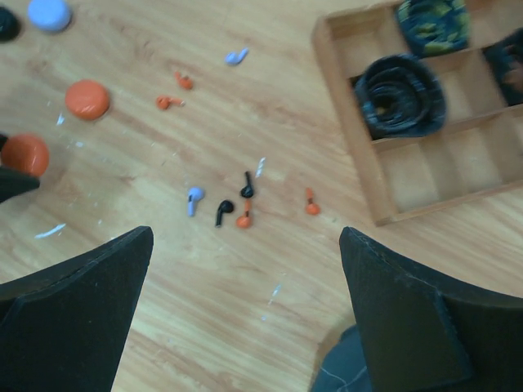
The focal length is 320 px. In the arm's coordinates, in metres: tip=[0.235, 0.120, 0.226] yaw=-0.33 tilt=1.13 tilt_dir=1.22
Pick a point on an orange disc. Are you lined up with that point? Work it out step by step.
Orange disc: pixel (86, 97)
Going straight down, the gripper lands at: (244, 262)
Error right in the picture ≈ -0.192 m
Error up in the picture ≈ 0.188 m
Picture right, in the arm's axes = (cos(yaw), sin(yaw)) = (cos(-0.33), sin(-0.33)) = (0.946, -0.324)
Picture up, in the arm's axes = (-sin(yaw), cos(yaw)) = (0.324, 0.946)
Move = error right × picture right + error up × picture up = -0.192 × (0.946, -0.324) + 0.188 × (0.324, 0.946) = (-0.121, 0.240) m
Target = tip + move = (0.235, 0.120) + (-0.121, 0.240) = (0.114, 0.360) m
Length of the move = √((-0.121)² + 0.240²) = 0.269 m
Lined up (within 0.02 m)? 0.269 ≥ 0.02, so no
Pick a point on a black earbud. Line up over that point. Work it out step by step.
Black earbud: pixel (225, 207)
Going straight down, the gripper lands at: (244, 262)
Error right in the picture ≈ -0.023 m
Error up in the picture ≈ 0.060 m
Picture right, in the arm's axes = (cos(yaw), sin(yaw)) = (cos(-0.33), sin(-0.33)) = (0.946, -0.324)
Picture up, in the arm's axes = (-sin(yaw), cos(yaw)) = (0.324, 0.946)
Move = error right × picture right + error up × picture up = -0.023 × (0.946, -0.324) + 0.060 × (0.324, 0.946) = (-0.002, 0.064) m
Target = tip + move = (0.235, 0.120) + (-0.002, 0.064) = (0.233, 0.184) m
Length of the move = √((-0.002)² + 0.064²) = 0.064 m
Lined up to begin with (within 0.02 m)? 0.064 ≥ 0.02, so no
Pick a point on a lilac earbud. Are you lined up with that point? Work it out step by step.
Lilac earbud: pixel (197, 193)
Going straight down, the gripper lands at: (244, 262)
Error right in the picture ≈ -0.055 m
Error up in the picture ≈ 0.075 m
Picture right, in the arm's axes = (cos(yaw), sin(yaw)) = (cos(-0.33), sin(-0.33)) = (0.946, -0.324)
Picture up, in the arm's axes = (-sin(yaw), cos(yaw)) = (0.324, 0.946)
Move = error right × picture right + error up × picture up = -0.055 × (0.946, -0.324) + 0.075 × (0.324, 0.946) = (-0.028, 0.089) m
Target = tip + move = (0.235, 0.120) + (-0.028, 0.089) = (0.207, 0.209) m
Length of the move = √((-0.028)² + 0.089²) = 0.093 m
Lined up (within 0.02 m)? 0.093 ≥ 0.02, so no
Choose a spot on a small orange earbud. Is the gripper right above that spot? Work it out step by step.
Small orange earbud: pixel (313, 208)
Going straight down, the gripper lands at: (244, 262)
Error right in the picture ≈ 0.078 m
Error up in the picture ≈ 0.060 m
Picture right, in the arm's axes = (cos(yaw), sin(yaw)) = (cos(-0.33), sin(-0.33)) = (0.946, -0.324)
Picture up, in the arm's axes = (-sin(yaw), cos(yaw)) = (0.324, 0.946)
Move = error right × picture right + error up × picture up = 0.078 × (0.946, -0.324) + 0.060 × (0.324, 0.946) = (0.093, 0.031) m
Target = tip + move = (0.235, 0.120) + (0.093, 0.031) = (0.328, 0.151) m
Length of the move = √(0.093² + 0.031²) = 0.098 m
Lined up (within 0.02 m)? 0.098 ≥ 0.02, so no
